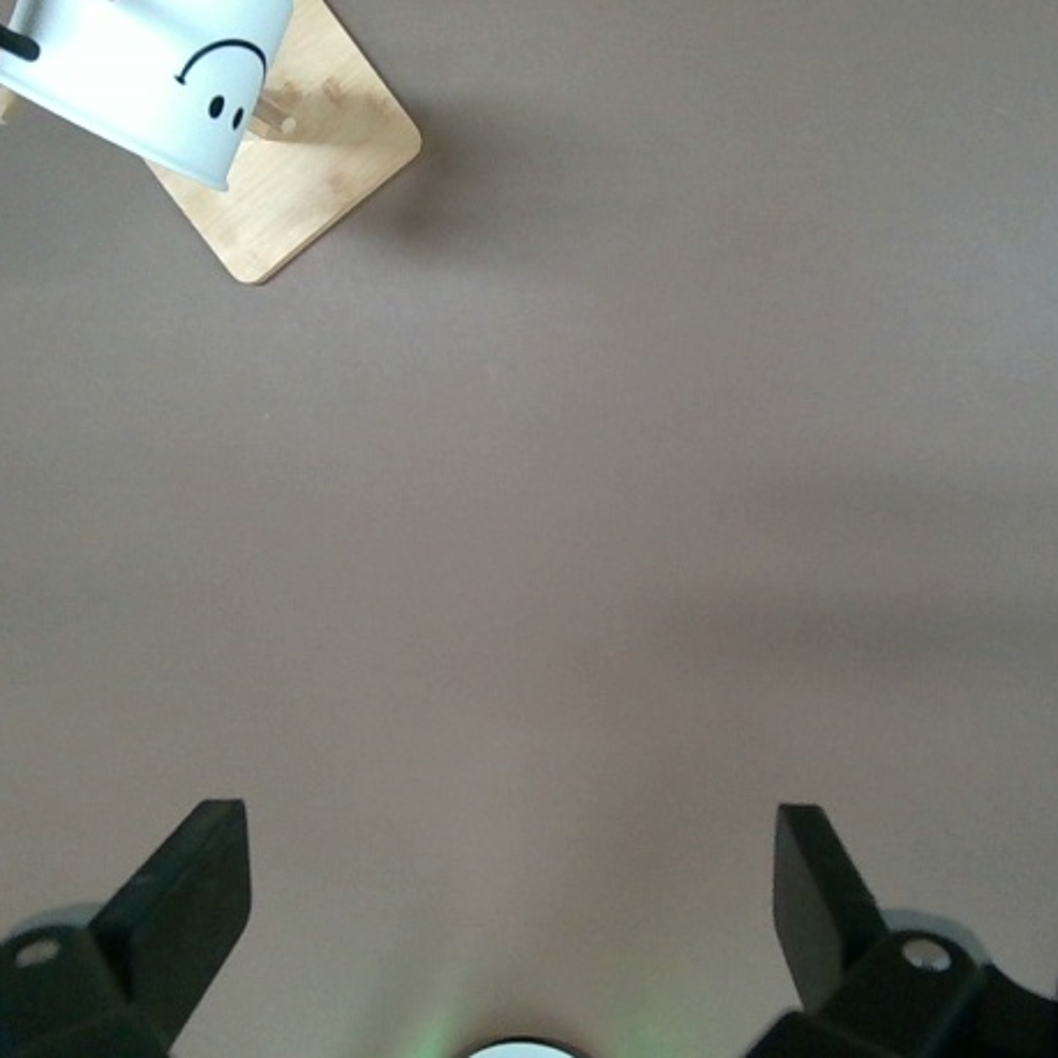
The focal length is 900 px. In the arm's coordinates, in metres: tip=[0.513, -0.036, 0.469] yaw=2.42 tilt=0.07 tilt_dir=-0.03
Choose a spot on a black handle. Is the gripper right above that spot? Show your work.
Black handle: at (3, 35)
Spot straight below the gripper: (590, 512)
Error right in the picture ≈ -0.194 m
Error up in the picture ≈ 0.212 m
Picture right, in the arm's axes = (cos(yaw), sin(yaw)) = (cos(2.42), sin(2.42)) = (-0.751, 0.661)
Picture up, in the arm's axes = (-sin(yaw), cos(yaw)) = (-0.661, -0.751)
Move = error right · picture right + error up · picture up = -0.194 · (-0.751, 0.661) + 0.212 · (-0.661, -0.751) = (0.006, -0.287) m
Goal = tip + move = (0.513, -0.036) + (0.006, -0.287) = (0.519, -0.323) m
Distance to move = √(0.006² + (-0.287)²) = 0.287 m
Lined up (within 0.02 m)? 0.287 ≥ 0.02, so no
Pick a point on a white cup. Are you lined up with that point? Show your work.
White cup: at (158, 70)
Spot straight below the gripper: (590, 512)
Error right in the picture ≈ -0.148 m
Error up in the picture ≈ 0.205 m
Picture right, in the arm's axes = (cos(yaw), sin(yaw)) = (cos(2.42), sin(2.42)) = (-0.751, 0.661)
Picture up, in the arm's axes = (-sin(yaw), cos(yaw)) = (-0.661, -0.751)
Move = error right · picture right + error up · picture up = -0.148 · (-0.751, 0.661) + 0.205 · (-0.661, -0.751) = (-0.024, -0.252) m
Goal = tip + move = (0.513, -0.036) + (-0.024, -0.252) = (0.489, -0.288) m
Distance to move = √((-0.024)² + (-0.252)²) = 0.253 m
Lined up (within 0.02 m)? 0.253 ≥ 0.02, so no
